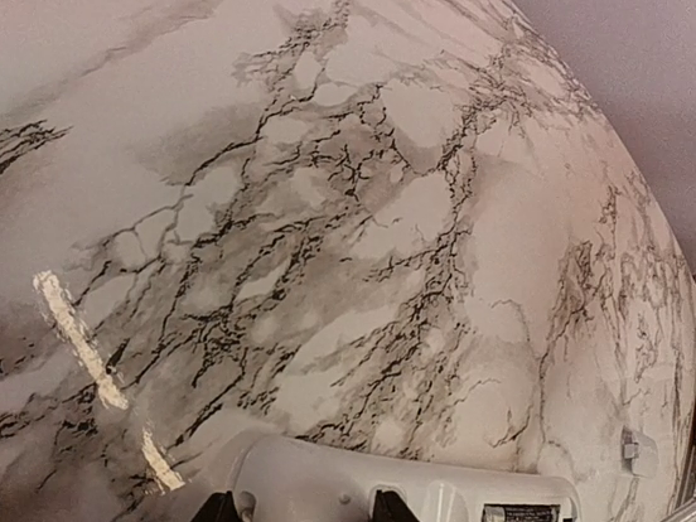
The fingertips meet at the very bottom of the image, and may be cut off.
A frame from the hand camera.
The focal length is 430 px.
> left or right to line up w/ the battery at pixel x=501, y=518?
right
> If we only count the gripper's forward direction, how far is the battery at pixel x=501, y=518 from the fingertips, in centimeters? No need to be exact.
1
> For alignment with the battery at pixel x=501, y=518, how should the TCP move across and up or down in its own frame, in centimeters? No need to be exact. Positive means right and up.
(6, -3)
